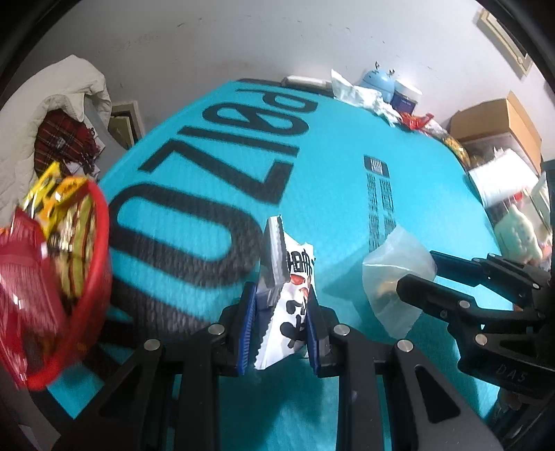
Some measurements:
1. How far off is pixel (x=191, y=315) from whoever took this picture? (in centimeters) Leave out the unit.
13
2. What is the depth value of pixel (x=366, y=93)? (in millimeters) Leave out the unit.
367
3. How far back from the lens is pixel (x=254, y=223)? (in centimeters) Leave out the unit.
18
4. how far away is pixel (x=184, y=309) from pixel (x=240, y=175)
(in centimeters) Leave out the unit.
14
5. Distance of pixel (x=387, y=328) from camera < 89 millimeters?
No.
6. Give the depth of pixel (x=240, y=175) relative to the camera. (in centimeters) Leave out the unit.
21
